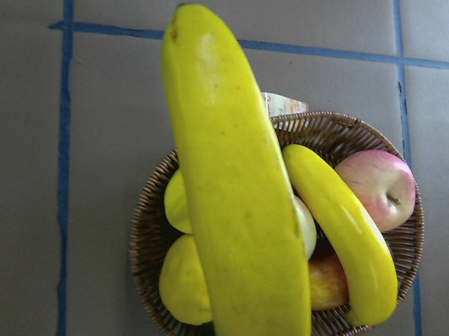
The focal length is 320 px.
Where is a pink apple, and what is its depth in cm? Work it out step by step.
Position in the image: (377, 176)
Edges: (359, 151), (408, 217)
Span in the image = √((408 - 359)² + (217 - 151)²) = 82 px
Actual span ≈ 7.9 cm
Distance from the camera = focal length × actual span / span in the image = 320 × 7.9 / 82 = 30.8 cm
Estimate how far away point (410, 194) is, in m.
0.314
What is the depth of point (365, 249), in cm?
27.1
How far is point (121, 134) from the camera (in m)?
0.330
